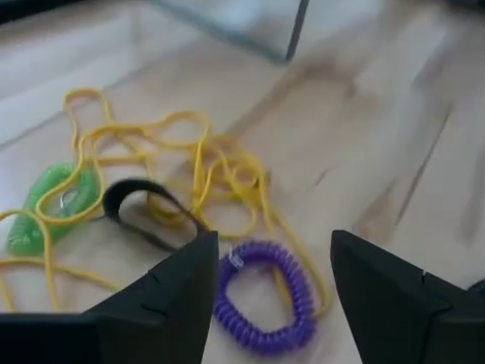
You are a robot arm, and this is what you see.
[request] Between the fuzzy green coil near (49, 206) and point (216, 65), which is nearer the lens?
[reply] The fuzzy green coil near (49, 206).
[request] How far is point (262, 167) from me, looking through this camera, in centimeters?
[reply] The depth is 22.0 cm.
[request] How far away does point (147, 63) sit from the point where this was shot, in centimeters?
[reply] About 28.4 cm.
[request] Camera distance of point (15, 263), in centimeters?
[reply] Roughly 15.7 cm from the viewpoint.
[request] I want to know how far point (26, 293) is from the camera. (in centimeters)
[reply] Looks like 14.9 cm.
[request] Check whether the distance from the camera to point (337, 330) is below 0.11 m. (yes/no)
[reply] no
